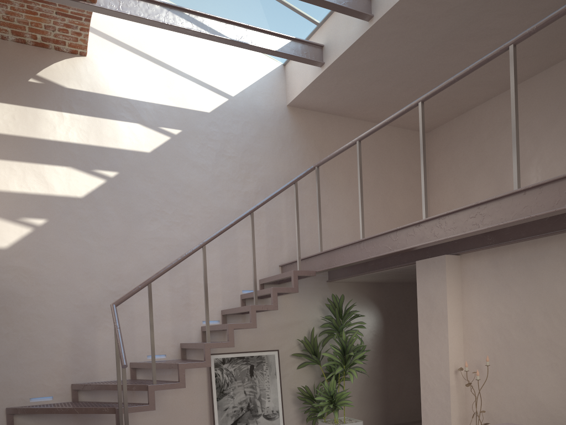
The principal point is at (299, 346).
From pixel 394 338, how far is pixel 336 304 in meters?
1.33

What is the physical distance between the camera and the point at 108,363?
5.37 meters

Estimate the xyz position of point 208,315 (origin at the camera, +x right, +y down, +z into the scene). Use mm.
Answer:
(-909, -310, 4955)

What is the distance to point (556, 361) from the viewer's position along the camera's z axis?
384 cm

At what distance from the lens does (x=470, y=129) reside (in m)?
6.75

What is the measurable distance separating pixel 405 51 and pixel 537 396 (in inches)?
149

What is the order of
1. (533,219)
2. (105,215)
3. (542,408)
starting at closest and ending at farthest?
(533,219)
(542,408)
(105,215)

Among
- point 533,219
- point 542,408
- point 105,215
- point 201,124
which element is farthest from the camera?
point 201,124

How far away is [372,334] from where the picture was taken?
7015 millimetres

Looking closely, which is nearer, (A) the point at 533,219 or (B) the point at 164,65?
(A) the point at 533,219

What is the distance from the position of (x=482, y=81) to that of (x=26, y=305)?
18.7 feet

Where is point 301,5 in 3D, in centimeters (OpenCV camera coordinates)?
(2, -362, 533)

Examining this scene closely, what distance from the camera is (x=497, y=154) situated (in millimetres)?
6388

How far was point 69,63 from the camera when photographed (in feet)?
17.0

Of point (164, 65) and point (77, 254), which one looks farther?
point (164, 65)

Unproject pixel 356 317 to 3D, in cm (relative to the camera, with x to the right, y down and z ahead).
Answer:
(78, -39, 689)

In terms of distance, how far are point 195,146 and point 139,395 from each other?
2.93 metres

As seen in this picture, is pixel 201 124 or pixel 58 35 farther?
pixel 201 124

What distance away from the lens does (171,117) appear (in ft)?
18.6

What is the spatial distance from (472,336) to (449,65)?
125 inches

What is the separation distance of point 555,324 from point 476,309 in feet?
2.56

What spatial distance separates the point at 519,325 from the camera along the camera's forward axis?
13.5ft

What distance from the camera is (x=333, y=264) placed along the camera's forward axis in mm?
5263
